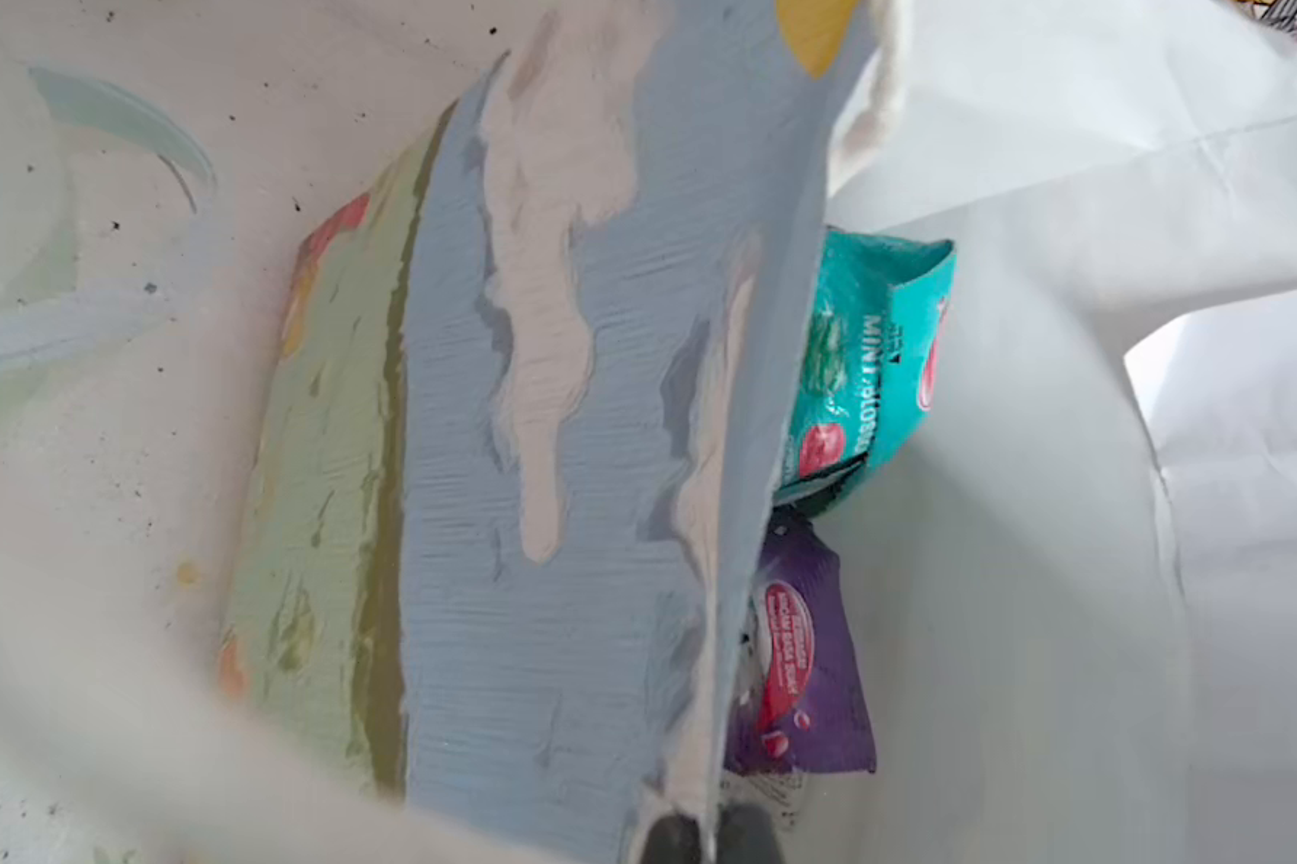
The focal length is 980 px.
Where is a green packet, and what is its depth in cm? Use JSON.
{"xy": [887, 278], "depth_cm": 22.0}
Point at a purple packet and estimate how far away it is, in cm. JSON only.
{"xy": [800, 726], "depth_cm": 21.7}
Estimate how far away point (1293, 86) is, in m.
0.182
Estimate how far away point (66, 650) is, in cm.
25.9
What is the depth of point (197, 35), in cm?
31.4
